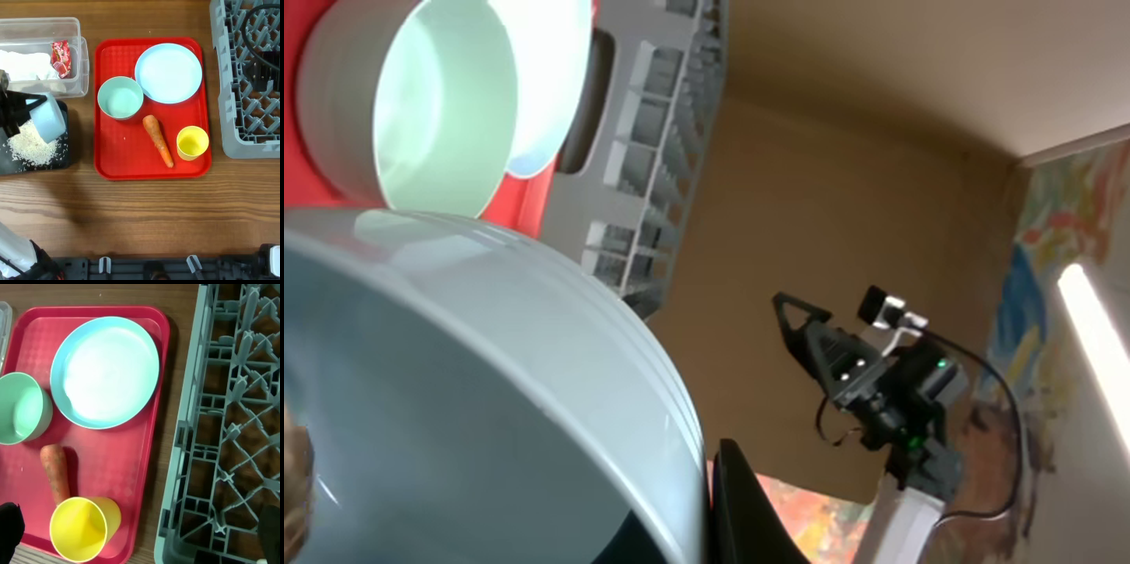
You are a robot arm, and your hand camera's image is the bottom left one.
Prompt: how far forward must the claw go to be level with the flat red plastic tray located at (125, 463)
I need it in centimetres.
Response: I'd say 25.2 cm.

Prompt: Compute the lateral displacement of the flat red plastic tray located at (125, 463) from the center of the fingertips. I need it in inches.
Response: Estimate: 0.9 in left.

